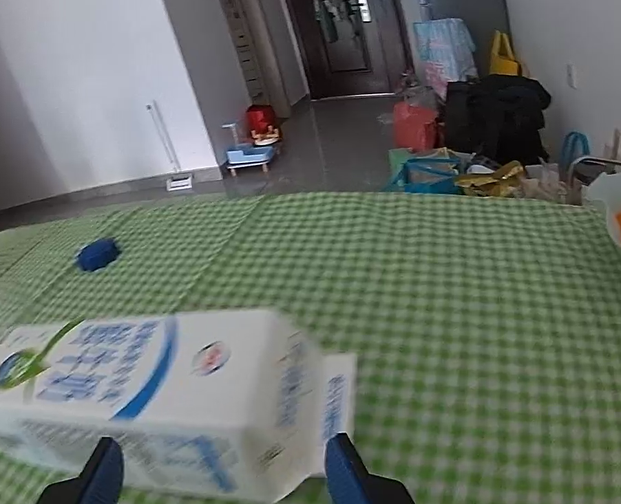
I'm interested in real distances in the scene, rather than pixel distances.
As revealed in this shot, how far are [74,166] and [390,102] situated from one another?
298.4cm

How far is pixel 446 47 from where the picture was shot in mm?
2081

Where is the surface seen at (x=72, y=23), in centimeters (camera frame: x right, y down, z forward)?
(-153.6, -173.2, 235.8)

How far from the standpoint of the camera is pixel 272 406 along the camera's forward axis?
0.169 metres

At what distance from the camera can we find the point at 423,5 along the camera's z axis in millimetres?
2314

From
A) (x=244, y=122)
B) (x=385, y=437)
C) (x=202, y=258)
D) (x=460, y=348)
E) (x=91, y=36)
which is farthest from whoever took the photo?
(x=244, y=122)

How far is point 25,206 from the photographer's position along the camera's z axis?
3.477 m

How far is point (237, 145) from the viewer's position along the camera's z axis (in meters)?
2.947

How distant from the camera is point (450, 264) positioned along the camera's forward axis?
0.341 metres

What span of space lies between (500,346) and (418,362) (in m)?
0.061

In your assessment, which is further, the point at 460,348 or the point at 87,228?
the point at 87,228

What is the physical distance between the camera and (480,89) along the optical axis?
1.472m

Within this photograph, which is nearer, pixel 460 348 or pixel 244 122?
pixel 460 348

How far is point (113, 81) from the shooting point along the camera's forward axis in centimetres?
258.4

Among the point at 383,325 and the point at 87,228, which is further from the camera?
the point at 87,228

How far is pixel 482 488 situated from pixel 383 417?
72mm

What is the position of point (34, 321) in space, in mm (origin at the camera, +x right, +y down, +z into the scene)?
(-286, 64, 371)

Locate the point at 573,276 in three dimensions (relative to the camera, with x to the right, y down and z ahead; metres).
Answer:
(0.224, 0.008, 0.310)

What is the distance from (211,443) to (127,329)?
88 millimetres

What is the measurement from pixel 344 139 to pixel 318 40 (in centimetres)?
183.5

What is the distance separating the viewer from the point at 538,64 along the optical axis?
68.86 inches

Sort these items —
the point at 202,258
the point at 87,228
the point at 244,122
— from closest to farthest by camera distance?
1. the point at 202,258
2. the point at 87,228
3. the point at 244,122

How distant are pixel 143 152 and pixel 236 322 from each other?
9.892 ft
